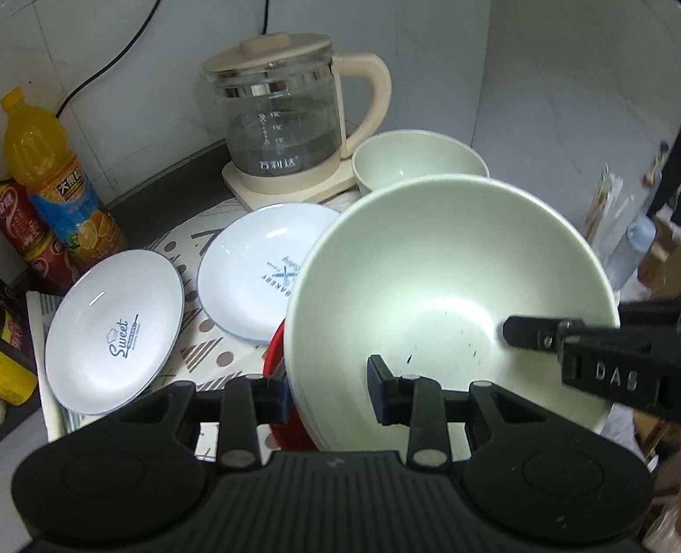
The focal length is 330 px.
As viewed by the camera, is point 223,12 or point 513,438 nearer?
point 513,438

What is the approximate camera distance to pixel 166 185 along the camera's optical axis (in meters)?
0.414

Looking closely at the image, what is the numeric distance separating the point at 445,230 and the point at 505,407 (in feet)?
0.344

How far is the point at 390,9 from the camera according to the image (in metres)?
0.461

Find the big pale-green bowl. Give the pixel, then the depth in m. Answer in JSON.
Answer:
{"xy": [447, 290], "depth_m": 0.184}

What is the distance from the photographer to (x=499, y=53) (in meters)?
0.676

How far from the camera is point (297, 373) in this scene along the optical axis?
0.400 feet

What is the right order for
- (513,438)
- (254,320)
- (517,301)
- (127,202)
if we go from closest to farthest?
1. (513,438)
2. (517,301)
3. (254,320)
4. (127,202)

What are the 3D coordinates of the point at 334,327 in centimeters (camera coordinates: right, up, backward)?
(-0.3, -2.5, -15.8)

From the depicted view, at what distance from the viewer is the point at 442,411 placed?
0.262ft

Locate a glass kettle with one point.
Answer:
(289, 118)

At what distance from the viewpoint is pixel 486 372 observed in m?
0.176

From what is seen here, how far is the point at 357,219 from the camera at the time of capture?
0.151m

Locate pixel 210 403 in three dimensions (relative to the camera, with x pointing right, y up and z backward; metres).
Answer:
(-0.039, -0.039, -0.089)

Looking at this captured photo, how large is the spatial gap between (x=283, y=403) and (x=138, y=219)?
1.355 feet

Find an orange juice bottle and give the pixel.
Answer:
(42, 167)

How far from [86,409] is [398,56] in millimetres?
758

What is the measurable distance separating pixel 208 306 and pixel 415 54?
25.65 inches

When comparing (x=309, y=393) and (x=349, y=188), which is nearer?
(x=309, y=393)

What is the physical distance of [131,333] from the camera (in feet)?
0.994
